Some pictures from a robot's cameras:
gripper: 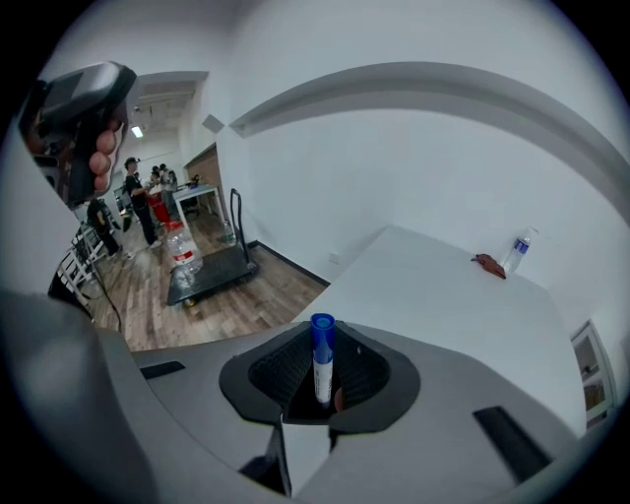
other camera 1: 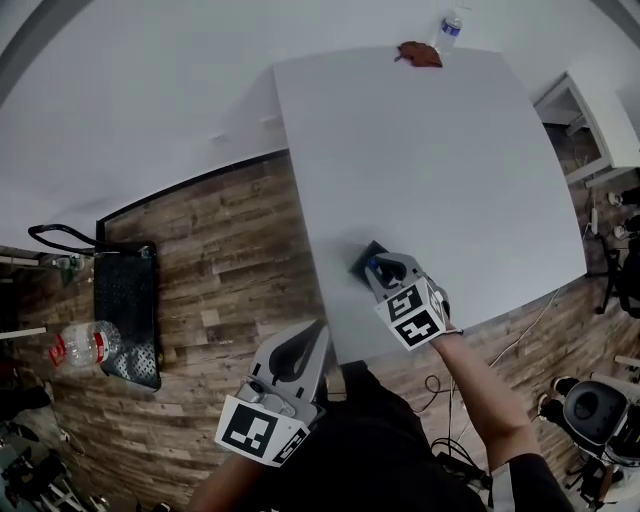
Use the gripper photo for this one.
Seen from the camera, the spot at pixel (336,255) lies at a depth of 1045 millimeters.
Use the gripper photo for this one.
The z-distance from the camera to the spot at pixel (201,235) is 1966 millimeters.
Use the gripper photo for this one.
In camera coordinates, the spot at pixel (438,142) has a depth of 418 millimeters.
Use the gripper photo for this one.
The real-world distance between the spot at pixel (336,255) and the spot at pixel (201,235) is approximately 2166 millimeters.
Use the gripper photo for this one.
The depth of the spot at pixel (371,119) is 530 millimeters.
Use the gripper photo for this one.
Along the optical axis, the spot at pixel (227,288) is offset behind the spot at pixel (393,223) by 493 millimeters.
